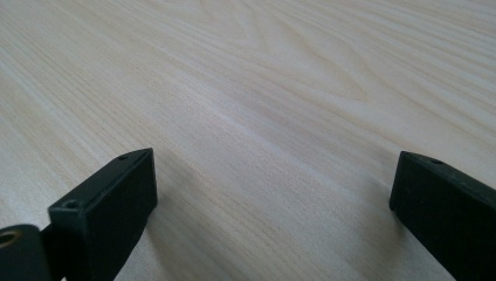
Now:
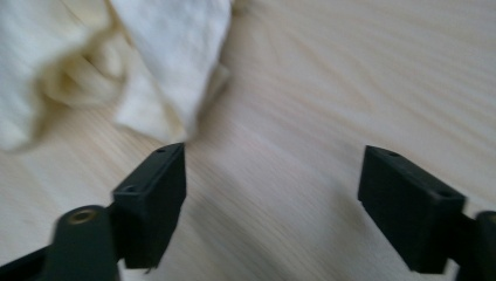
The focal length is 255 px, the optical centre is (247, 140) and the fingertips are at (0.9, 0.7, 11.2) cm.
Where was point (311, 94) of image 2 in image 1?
[301, 82]
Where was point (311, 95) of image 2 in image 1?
[301, 83]
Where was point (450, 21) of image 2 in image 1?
[449, 7]
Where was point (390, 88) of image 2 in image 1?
[387, 76]
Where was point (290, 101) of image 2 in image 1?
[278, 89]
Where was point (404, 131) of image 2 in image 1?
[403, 122]
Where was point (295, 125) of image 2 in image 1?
[283, 116]
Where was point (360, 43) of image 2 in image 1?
[354, 29]
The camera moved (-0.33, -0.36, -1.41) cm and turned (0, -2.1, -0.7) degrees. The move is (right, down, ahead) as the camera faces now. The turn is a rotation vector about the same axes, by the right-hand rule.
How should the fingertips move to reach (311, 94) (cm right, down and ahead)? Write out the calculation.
In image 1: (301, 82)
Lens distortion: small
With the camera's turn undone = (301, 82) rotated by (0, 2.1, 0.7) degrees = (312, 82)
Disparity in y = 82 - 94 = -12 px
Pixels from centre = 82 - 140 = -58 px
Depth = (focal length * move down - pixels from centre * move ahead) / disparity = (255 * (-0.36) - (-58) * (-1.41)) / (-12) = (-91.8 - 81.78) / (-12) = -173.58 / (-12) = 14.5 cm
Right of the camera = (x - centre x) * depth / focal length = (311 - 247) * 14.5 / 255 = 3.6 cm
Down from the camera = (y - centre y) * depth / focal length = (94 - 140) * 14.5 / 255 = -2.6 cm
From the fingertips = (right, down, depth) - fingertips = (3.6, -2.6, 14.5) - (0.9, 0.7, 11.2) = (2.7, -3.3, 3.3) cm
Between the fingers? no
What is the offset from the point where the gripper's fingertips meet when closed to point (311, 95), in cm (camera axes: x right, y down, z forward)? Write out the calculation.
In image 1: (301, 83)
Lens distortion: small
With the camera's turn undone = (301, 83) rotated by (0, 2.1, 0.7) degrees = (312, 83)
Disparity in y = 83 - 95 = -12 px
Pixels from centre = 83 - 140 = -57 px
Depth = (focal length * move down - pixels from centre * move ahead) / disparity = (255 * (-0.36) - (-57) * (-1.41)) / (-12) = (-91.8 - 80.37) / (-12) = -172.17 / (-12) = 14.3 cm
Right of the camera = (x - centre x) * depth / focal length = (311 - 247) * 14.3 / 255 = 3.6 cm
Down from the camera = (y - centre y) * depth / focal length = (95 - 140) * 14.3 / 255 = -2.5 cm
From the fingertips = (right, down, depth) - fingertips = (3.6, -2.5, 14.3) - (0.9, 0.7, 11.2) = (2.7, -3.2, 3.1) cm
Between the fingers? no
